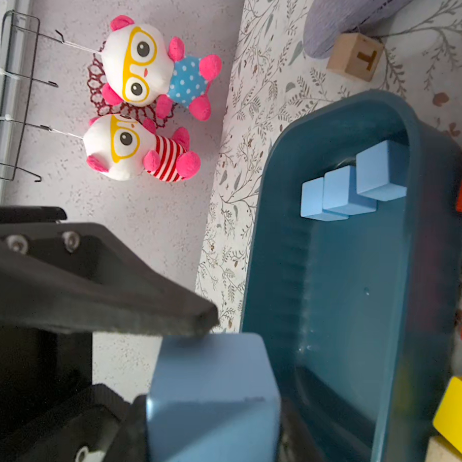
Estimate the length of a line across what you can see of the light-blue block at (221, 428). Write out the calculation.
Actual size ~ 2.9 cm
Edge pixels: (147, 430), (279, 428)
Apparent size = sqrt((279 - 147)**2 + (430 - 428)**2) = 132 px
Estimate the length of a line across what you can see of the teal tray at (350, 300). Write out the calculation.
Actual size ~ 16.5 cm
Edge pixels: (246, 288), (454, 314)
Apparent size = sqrt((454 - 246)**2 + (314 - 288)**2) = 210 px
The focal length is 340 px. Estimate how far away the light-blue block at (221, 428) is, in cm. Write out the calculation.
Depth = focal length * actual size / apparent size = 340 * 2.9 / 132 = 7.5 cm
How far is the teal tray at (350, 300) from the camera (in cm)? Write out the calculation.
Depth = focal length * actual size / apparent size = 340 * 16.5 / 210 = 26.7 cm
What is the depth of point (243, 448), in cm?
7.5
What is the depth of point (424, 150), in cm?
17.1
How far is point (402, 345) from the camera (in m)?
0.170
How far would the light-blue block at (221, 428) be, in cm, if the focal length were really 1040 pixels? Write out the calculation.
Depth = focal length * actual size / apparent size = 1040 * 2.9 / 132 = 22.8 cm
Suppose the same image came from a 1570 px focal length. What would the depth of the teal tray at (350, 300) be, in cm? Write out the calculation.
Depth = focal length * actual size / apparent size = 1570 * 16.5 / 210 = 123.4 cm
